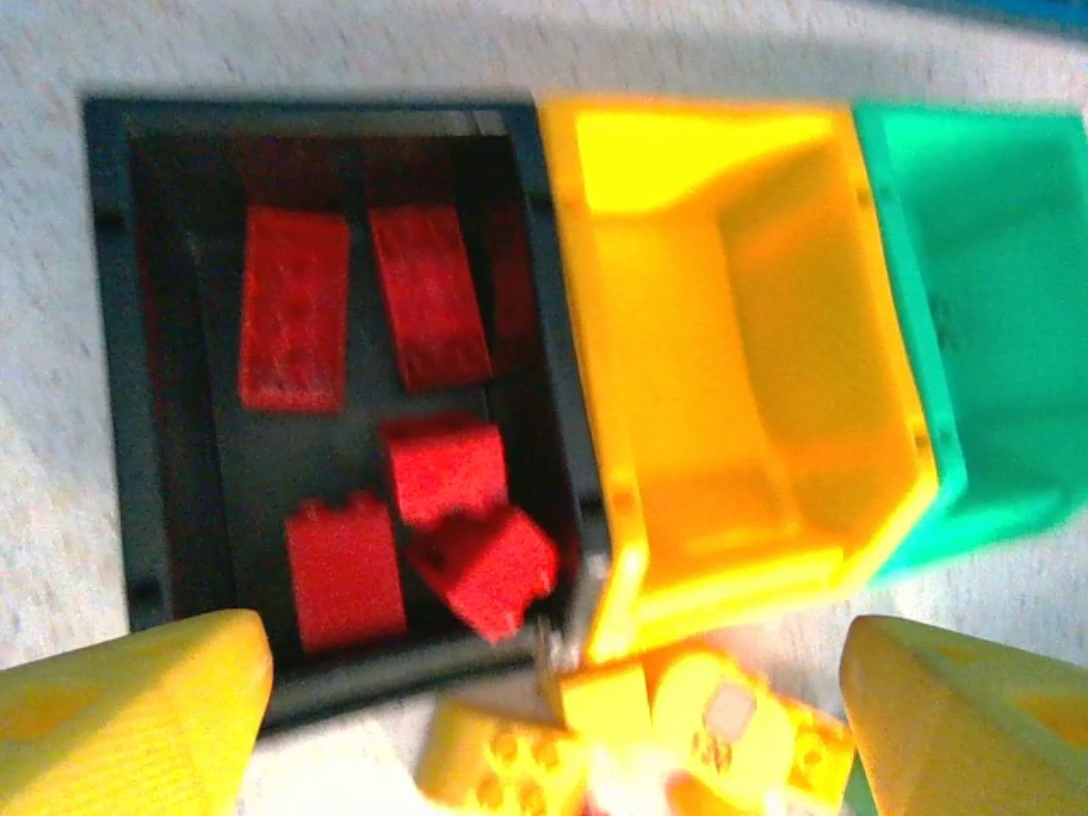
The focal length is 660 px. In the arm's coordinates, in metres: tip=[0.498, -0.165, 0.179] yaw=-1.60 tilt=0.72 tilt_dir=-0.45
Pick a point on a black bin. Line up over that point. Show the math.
Black bin: pixel (111, 340)
Where the gripper would land: (430, 582)
Offset right in the image ≈ -0.082 m
Offset up in the image ≈ 0.060 m
Image right, in the arm's axes = (cos(yaw), sin(yaw)) = (cos(-1.60), sin(-1.60)) = (-0.029, -1.000)
Image up, in the arm's axes = (-sin(yaw), cos(yaw)) = (1.000, -0.029)
Move = offset right × image right + offset up × image up = -0.082 × (-0.029, -1.000) + 0.060 × (1.000, -0.029) = (0.062, 0.080) m
Goal = tip + move = (0.498, -0.165) + (0.062, 0.080) = (0.560, -0.085) m
Distance to move = √(0.062² + 0.080²) = 0.101 m
Lined up already (within 0.02 m)? 0.101 ≥ 0.02, so no
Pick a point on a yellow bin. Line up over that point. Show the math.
Yellow bin: pixel (731, 374)
Where the gripper would land: (430, 582)
Offset right in the image ≈ 0.138 m
Offset up in the image ≈ 0.083 m
Image right, in the arm's axes = (cos(yaw), sin(yaw)) = (cos(-1.60), sin(-1.60)) = (-0.029, -1.000)
Image up, in the arm's axes = (-sin(yaw), cos(yaw)) = (1.000, -0.029)
Move = offset right × image right + offset up × image up = 0.138 × (-0.029, -1.000) + 0.083 × (1.000, -0.029) = (0.079, -0.140) m
Goal = tip + move = (0.498, -0.165) + (0.079, -0.140) = (0.577, -0.305) m
Distance to move = √(0.079² + (-0.140)²) = 0.161 m
Lined up already (within 0.02 m)? 0.161 ≥ 0.02, so no
